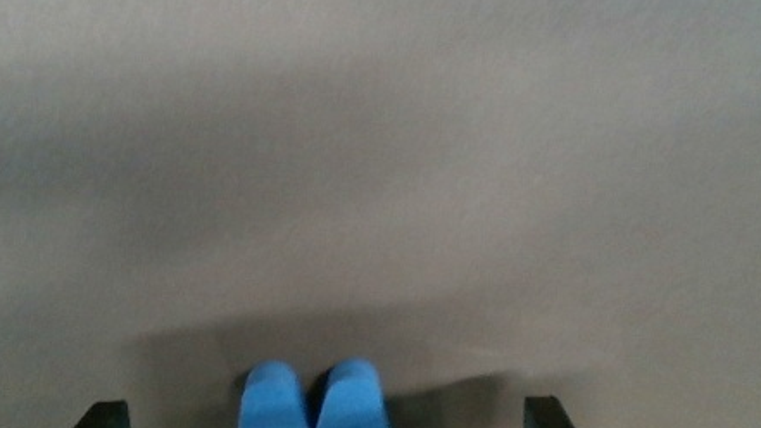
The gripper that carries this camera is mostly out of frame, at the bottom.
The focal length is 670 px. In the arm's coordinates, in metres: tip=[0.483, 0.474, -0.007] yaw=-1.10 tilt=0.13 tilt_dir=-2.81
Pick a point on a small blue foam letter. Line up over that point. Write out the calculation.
Small blue foam letter: pixel (352, 425)
Spot straight below the gripper: (329, 407)
Offset right in the image ≈ 0.005 m
Offset up in the image ≈ 0.002 m
Image right, in the arm's axes = (cos(yaw), sin(yaw)) = (cos(-1.10), sin(-1.10)) = (0.454, -0.891)
Image up, in the arm's axes = (-sin(yaw), cos(yaw)) = (0.891, 0.454)
Move = offset right × image right + offset up × image up = 0.005 × (0.454, -0.891) + 0.002 × (0.891, 0.454) = (0.004, -0.004) m
Target = tip + move = (0.483, 0.474) + (0.004, -0.004) = (0.487, 0.470) m
Distance to move = √(0.004² + (-0.004)²) = 0.006 m
Already lined up (within 0.02 m)? 0.006 < 0.02, so yes
